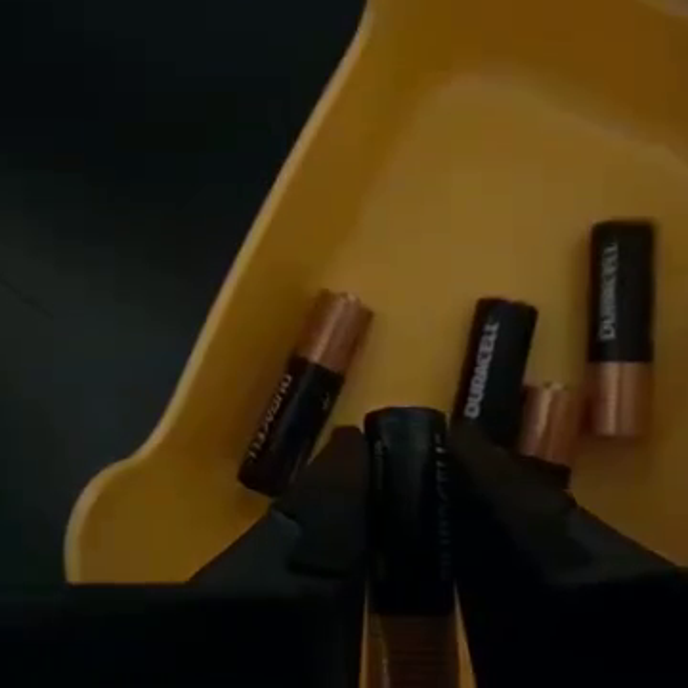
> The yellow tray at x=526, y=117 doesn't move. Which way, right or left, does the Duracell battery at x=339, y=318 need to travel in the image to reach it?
right
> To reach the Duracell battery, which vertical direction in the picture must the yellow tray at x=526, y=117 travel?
down
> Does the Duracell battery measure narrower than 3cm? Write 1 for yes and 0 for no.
1
